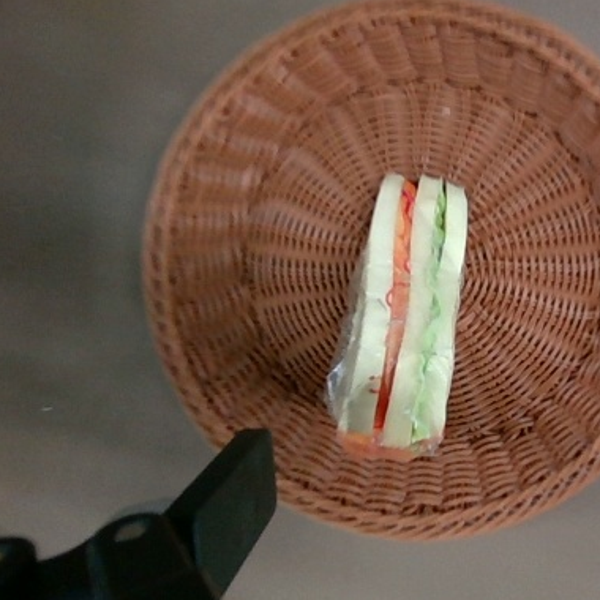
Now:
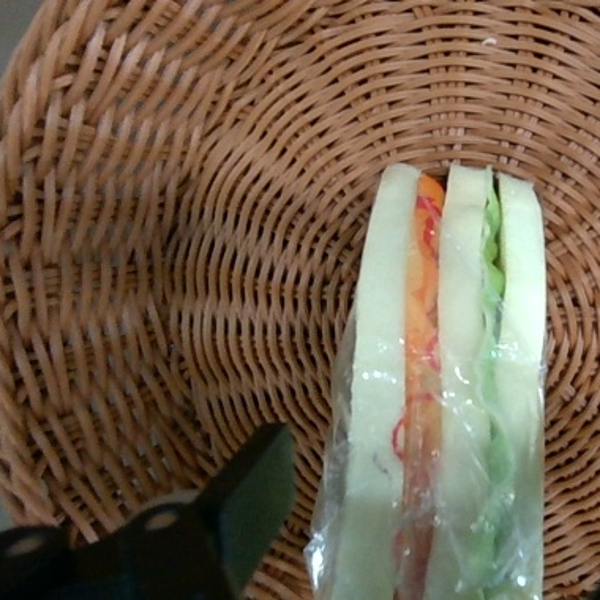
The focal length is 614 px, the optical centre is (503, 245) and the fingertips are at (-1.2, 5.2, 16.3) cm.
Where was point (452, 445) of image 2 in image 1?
[413, 303]
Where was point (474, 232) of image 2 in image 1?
[431, 210]
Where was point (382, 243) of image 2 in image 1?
[383, 211]
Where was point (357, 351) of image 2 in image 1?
[372, 258]
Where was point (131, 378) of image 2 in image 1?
[224, 289]
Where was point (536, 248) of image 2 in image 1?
[463, 222]
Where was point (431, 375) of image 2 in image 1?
[405, 274]
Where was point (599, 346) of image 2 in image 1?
[496, 282]
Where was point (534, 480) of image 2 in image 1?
[451, 323]
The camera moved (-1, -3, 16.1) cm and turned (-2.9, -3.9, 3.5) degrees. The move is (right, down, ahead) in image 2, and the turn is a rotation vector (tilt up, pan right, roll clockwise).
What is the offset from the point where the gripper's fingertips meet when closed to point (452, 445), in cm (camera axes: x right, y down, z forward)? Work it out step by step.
Same point in image 1: (413, 303)
Lens distortion: small
Corrected for the turn = (413, 303) rotated by (2.9, 3.9, -3.5) degrees = (458, 276)
Disparity in y = 276 - 445 = -169 px
Pixels from centre = 276 - 245 = 31 px
Depth = (focal length * move down - pixels from centre * move ahead) / disparity = (614 * (-3) - 31 * 16.1) / (-169) = (-1842 - 499.1) / (-169) = -2341.1 / (-169) = 13.9 cm
Right of the camera = (x - centre x) * depth / focal length = (452 - 503) * 13.9 / 614 = -1.2 cm
Down from the camera = (y - centre y) * depth / focal length = (445 - 245) * 13.9 / 614 = 4.5 cm
From the fingertips = (right, down, depth) - fingertips = (-1.2, 4.5, 13.9) - (-1.2, 5.2, 16.3) = (0.0, -0.7, -2.4) cm
Between the fingers? maybe
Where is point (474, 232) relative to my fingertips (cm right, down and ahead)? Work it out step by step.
Same point in image 1: (431, 210)
Lens distortion: small
Corrected for the turn = (431, 210) rotated by (2.9, 3.9, -3.5) degrees = (470, 182)
Disparity in y = 182 - 232 = -50 px
Pixels from centre = 182 - 245 = -63 px
Depth = (focal length * move down - pixels from centre * move ahead) / disparity = (614 * (-3) - (-63) * 16.1) / (-50) = (-1842 - (-1014.3)) / (-50) = -827.7 / (-50) = 16.6 cm
Right of the camera = (x - centre x) * depth / focal length = (474 - 503) * 16.6 / 614 = -0.8 cm
Down from the camera = (y - centre y) * depth / focal length = (232 - 245) * 16.6 / 614 = -0.4 cm
From the fingertips = (right, down, depth) - fingertips = (-0.8, -0.4, 16.6) - (-1.2, 5.2, 16.3) = (0.4, -5.6, 0.3) cm
Between the fingers? no
